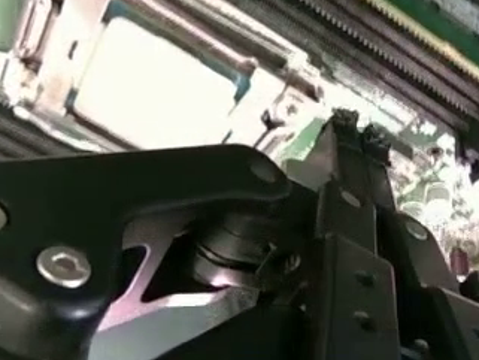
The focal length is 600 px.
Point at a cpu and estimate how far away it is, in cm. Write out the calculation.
Location: (161, 79)
Opposite edges: (91, 62), (225, 129)
Apparent size = sqrt((225 - 91)^2 + (129 - 62)^2) = 150 px
Real size ≈ 4.2 cm
Distance = focal length * real size / apparent size = 600 * 4.2 / 150 = 16.8 cm
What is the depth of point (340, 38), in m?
0.152
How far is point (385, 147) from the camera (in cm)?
15.2
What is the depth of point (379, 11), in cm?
14.5
